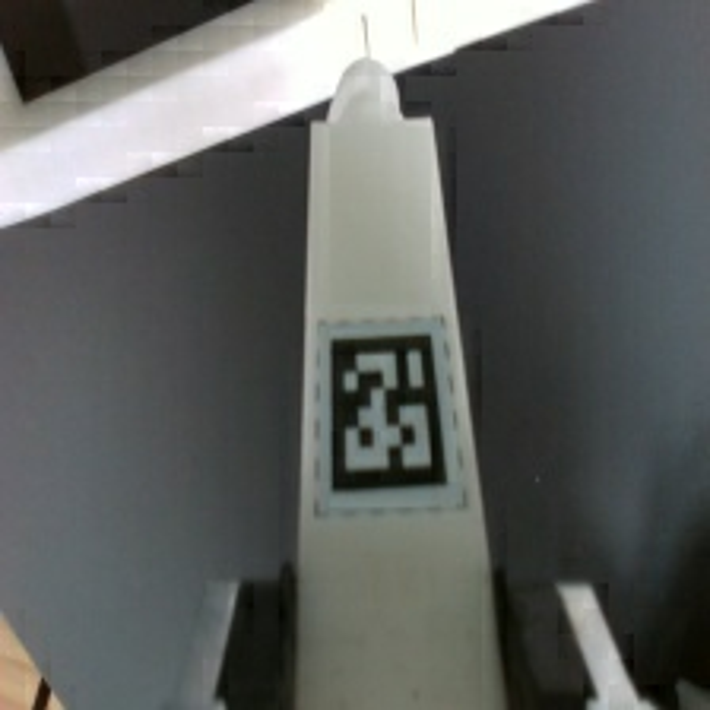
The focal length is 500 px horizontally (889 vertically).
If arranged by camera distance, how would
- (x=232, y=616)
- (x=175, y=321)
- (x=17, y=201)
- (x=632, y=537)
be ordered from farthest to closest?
(x=632, y=537) → (x=175, y=321) → (x=17, y=201) → (x=232, y=616)

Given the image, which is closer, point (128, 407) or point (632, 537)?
point (128, 407)

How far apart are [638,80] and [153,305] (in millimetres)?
261

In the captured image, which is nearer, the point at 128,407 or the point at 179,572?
the point at 128,407

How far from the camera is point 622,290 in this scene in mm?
286

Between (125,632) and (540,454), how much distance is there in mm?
323

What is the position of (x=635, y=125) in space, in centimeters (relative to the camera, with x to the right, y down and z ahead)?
(13.7, -6.3, 25.0)

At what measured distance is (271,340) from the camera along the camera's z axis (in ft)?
0.97

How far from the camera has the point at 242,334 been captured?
0.29 m

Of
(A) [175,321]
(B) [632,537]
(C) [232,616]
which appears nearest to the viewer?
(C) [232,616]

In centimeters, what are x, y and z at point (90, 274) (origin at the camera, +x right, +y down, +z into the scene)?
(-14.8, -2.3, 27.6)

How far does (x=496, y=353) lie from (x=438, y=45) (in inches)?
5.08

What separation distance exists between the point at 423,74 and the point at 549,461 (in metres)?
0.18

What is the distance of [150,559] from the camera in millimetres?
365

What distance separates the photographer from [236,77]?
0.21m

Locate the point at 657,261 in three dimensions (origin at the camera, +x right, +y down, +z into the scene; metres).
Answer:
(0.166, -0.028, 0.280)

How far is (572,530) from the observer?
0.36 metres

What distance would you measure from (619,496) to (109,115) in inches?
13.27

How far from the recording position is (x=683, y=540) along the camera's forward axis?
36.8cm

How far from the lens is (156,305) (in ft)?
0.93

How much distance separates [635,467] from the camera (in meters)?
0.34

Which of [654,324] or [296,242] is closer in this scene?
[296,242]

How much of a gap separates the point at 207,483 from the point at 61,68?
0.541ft
